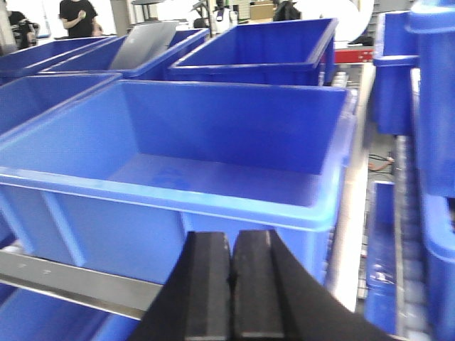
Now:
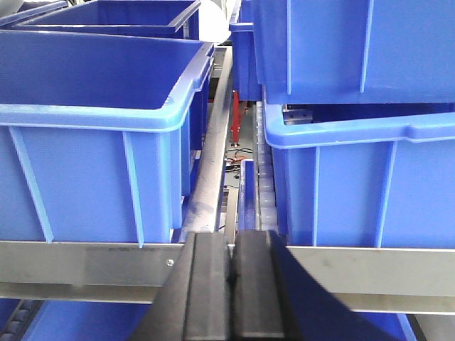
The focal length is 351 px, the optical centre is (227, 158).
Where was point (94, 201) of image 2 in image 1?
hidden
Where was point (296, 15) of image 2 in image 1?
out of view
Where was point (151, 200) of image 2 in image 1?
hidden
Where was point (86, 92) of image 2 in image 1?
[229, 136]
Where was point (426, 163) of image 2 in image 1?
out of view
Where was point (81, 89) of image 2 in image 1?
[225, 133]
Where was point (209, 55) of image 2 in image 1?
[354, 113]
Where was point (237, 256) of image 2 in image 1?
on the gripper
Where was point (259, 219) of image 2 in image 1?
[406, 299]
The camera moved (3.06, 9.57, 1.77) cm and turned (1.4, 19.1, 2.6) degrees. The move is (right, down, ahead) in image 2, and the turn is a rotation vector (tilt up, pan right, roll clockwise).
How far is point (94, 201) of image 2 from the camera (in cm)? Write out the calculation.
Same point in image 1: hidden, so can't triangulate
Depth by eye ≈ 35.5 cm
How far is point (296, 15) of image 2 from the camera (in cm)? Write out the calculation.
Same point in image 1: out of view, so can't triangulate
Depth by eye ≈ 32.7 cm
